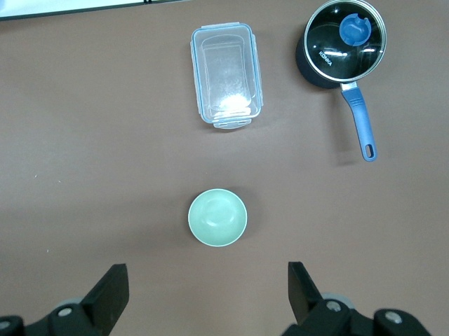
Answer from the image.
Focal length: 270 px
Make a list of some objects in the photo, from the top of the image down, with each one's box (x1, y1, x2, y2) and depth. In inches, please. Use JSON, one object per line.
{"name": "blue saucepan", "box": [296, 0, 387, 162], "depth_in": 21.6}
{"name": "clear plastic food container", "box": [191, 22, 263, 129], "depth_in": 23.5}
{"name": "mint green bowl", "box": [188, 189, 247, 247], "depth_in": 26.1}

